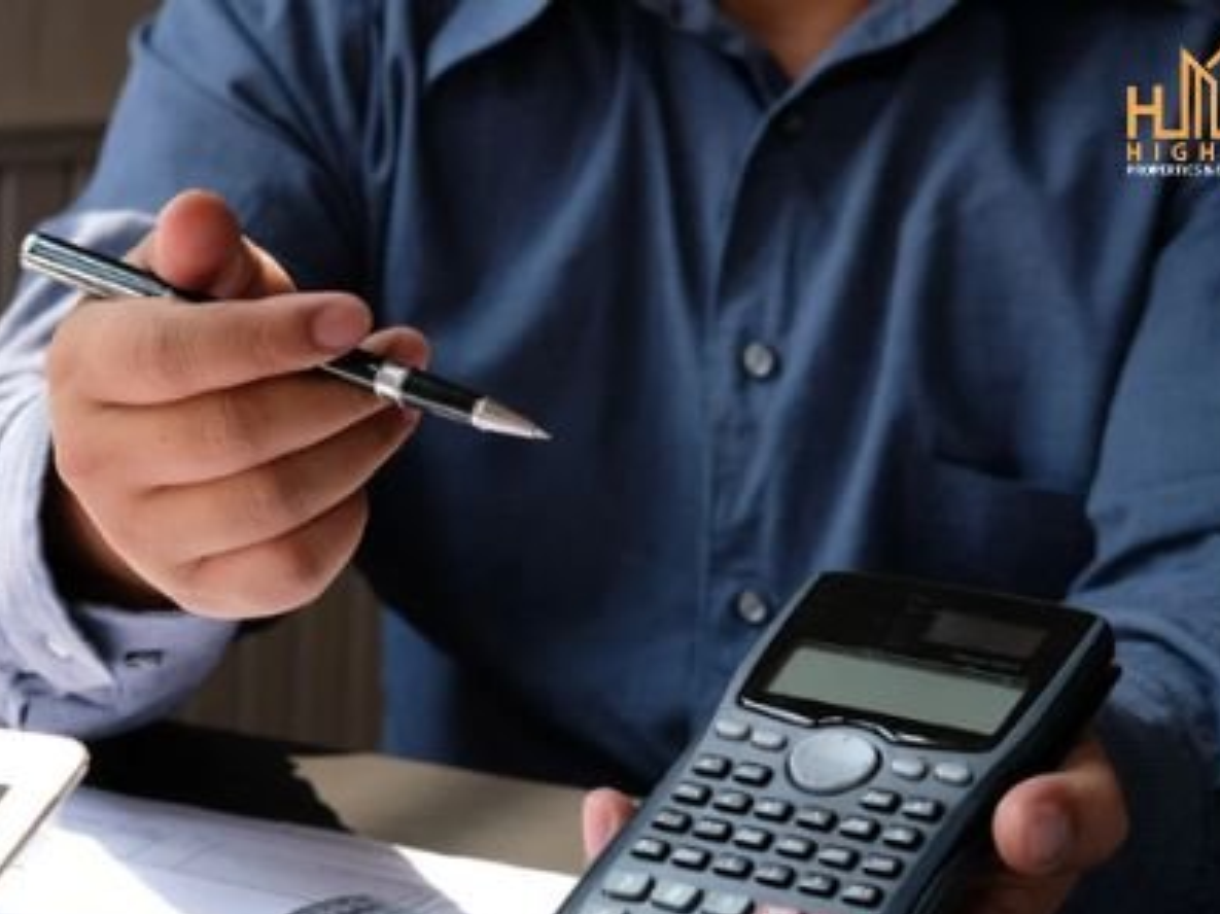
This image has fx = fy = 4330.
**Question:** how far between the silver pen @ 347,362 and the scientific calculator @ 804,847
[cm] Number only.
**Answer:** 16.7

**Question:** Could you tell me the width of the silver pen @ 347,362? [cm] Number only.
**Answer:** 1.0

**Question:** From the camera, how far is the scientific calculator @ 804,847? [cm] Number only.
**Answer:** 96.2

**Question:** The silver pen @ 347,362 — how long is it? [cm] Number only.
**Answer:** 13.3

